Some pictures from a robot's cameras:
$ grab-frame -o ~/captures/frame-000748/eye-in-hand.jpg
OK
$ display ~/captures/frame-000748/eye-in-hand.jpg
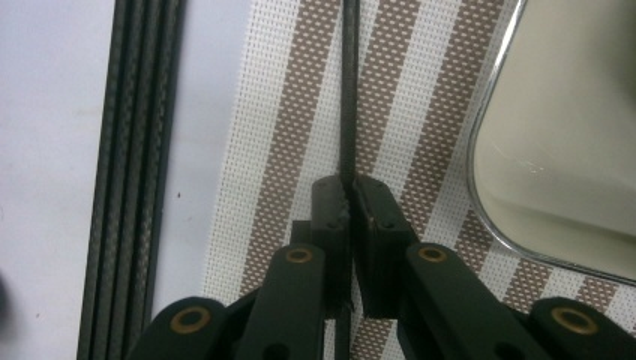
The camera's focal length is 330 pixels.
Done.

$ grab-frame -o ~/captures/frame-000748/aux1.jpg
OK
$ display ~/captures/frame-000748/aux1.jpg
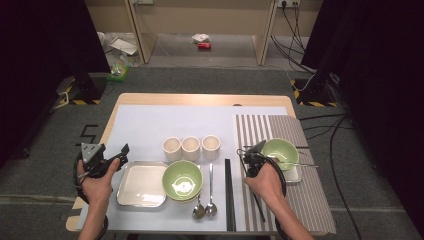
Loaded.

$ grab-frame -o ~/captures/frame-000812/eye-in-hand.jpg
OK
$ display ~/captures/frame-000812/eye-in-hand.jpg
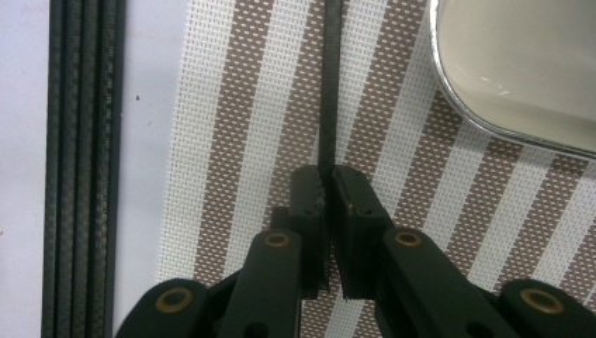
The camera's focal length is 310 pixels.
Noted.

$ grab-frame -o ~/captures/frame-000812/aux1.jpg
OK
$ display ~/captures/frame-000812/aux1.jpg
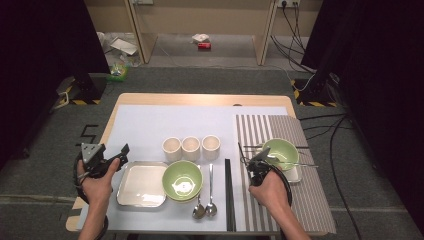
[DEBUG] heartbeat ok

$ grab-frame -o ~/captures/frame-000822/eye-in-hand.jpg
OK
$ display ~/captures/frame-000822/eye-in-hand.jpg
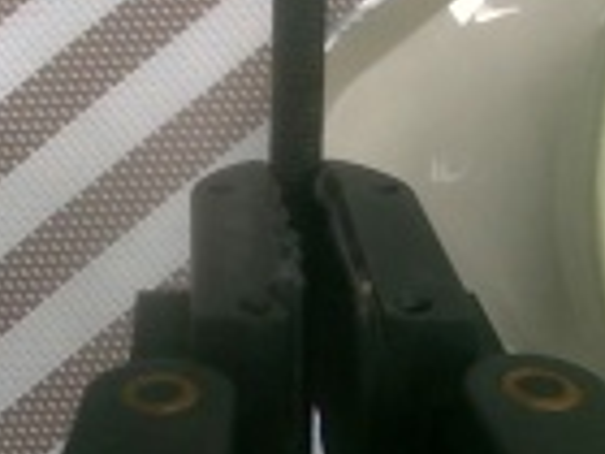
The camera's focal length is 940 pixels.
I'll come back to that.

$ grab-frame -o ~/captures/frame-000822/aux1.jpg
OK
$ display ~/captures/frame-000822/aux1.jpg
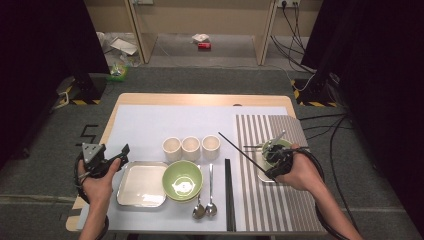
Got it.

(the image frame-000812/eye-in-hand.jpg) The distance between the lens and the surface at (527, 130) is ten centimetres.
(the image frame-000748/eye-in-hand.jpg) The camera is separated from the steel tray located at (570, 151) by ten centimetres.
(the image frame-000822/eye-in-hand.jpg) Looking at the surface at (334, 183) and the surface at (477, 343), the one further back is the surface at (334, 183).
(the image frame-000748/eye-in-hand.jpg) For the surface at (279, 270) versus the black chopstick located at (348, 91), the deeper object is the black chopstick located at (348, 91).
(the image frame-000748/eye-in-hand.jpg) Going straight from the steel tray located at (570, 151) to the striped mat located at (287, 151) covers nine centimetres.
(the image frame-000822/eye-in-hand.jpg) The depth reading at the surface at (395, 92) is seventeen centimetres.
